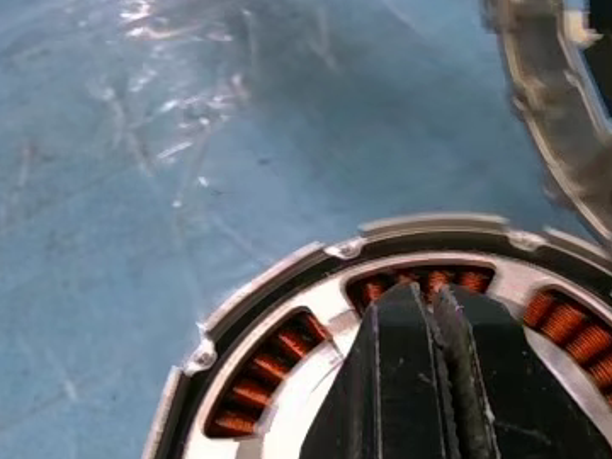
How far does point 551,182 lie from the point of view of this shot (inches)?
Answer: 4.6 in
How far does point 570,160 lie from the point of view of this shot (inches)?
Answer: 4.5 in
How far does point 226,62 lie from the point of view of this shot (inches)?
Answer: 10.0 in
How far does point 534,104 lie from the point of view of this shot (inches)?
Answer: 4.5 in
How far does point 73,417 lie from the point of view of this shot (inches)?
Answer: 6.4 in
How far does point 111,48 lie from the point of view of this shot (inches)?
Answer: 11.2 in
